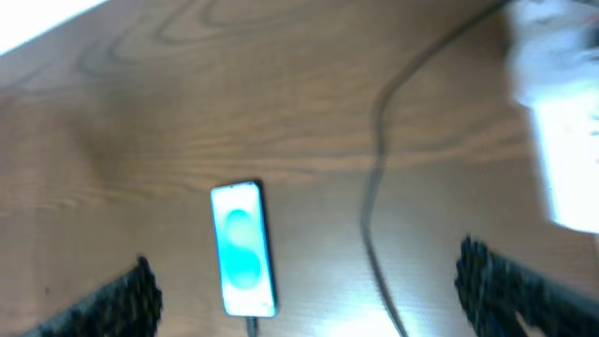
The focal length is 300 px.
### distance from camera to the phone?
38.3cm.

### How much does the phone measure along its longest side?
16.5cm.

